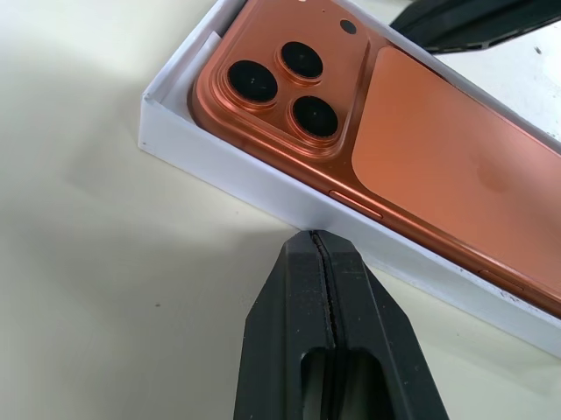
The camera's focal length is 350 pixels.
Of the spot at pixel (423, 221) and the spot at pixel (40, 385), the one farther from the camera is the spot at pixel (423, 221).
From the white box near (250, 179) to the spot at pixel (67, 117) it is 53 mm.
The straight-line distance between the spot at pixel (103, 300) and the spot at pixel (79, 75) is 65 mm.
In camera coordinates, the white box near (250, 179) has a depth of 93 mm.
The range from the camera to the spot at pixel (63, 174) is 87 mm.
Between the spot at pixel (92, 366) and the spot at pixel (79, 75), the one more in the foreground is the spot at pixel (92, 366).
